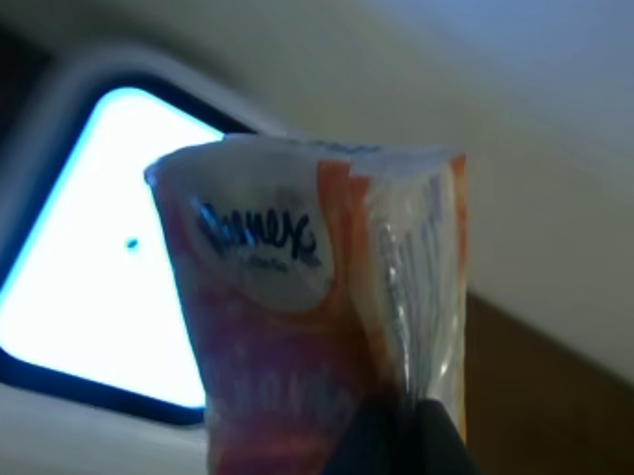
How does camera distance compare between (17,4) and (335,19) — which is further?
(17,4)

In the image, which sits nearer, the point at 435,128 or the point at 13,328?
the point at 13,328

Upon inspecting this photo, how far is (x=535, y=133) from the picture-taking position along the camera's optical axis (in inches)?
9.19

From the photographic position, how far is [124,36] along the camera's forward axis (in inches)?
9.71

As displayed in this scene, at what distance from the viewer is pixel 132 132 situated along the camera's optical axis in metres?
0.171

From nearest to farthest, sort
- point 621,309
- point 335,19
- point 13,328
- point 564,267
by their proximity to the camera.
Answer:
point 13,328, point 335,19, point 564,267, point 621,309

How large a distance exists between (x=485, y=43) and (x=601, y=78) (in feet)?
0.145

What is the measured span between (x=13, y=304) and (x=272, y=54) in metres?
0.129

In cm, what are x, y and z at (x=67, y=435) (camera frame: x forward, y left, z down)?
(16.4, 6.2, 5.0)

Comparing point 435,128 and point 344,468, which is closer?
point 344,468

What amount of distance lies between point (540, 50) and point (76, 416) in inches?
7.07

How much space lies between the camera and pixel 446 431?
7.9cm

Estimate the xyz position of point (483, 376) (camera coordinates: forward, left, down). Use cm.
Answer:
(34.4, -9.7, 8.1)

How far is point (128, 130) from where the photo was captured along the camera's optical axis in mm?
171

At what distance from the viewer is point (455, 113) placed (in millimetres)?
235

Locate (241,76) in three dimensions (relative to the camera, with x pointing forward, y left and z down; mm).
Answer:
(251, 30, -66)

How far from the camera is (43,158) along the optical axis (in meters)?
0.162

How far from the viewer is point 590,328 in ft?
1.221

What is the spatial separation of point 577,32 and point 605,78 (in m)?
0.024

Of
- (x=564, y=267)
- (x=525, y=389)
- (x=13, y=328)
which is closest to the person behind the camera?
(x=13, y=328)

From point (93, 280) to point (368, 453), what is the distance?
114 millimetres

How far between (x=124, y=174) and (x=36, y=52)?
109 mm

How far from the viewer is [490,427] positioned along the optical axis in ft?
1.100
